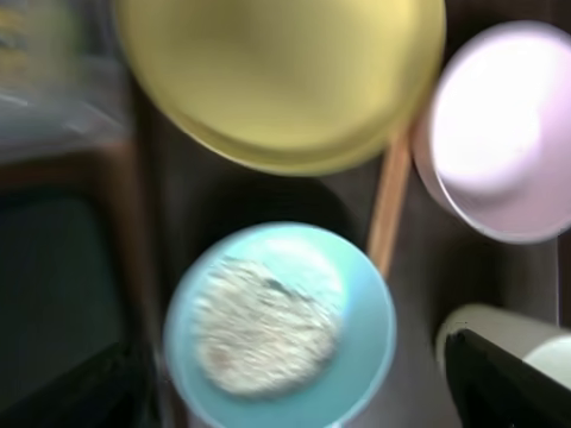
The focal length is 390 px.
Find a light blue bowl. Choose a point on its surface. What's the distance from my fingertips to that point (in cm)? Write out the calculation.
Where the fingertips would meet: at (293, 352), depth ≈ 9.5 cm
Light blue bowl: at (330, 400), depth ≈ 23.3 cm
Forward = object depth − fingertip depth = 23.3 − 9.5 = 13.8 cm
Right of the fingertips ≈ 2.1 cm
Down from the fingertips ≈ 7.8 cm
Straight-line distance = √(forward² + right² + down²) = √(13.8² + 2.1² + 7.8²) = 16.0 cm
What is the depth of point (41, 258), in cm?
22.4
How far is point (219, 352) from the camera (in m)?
0.237
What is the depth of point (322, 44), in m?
0.241
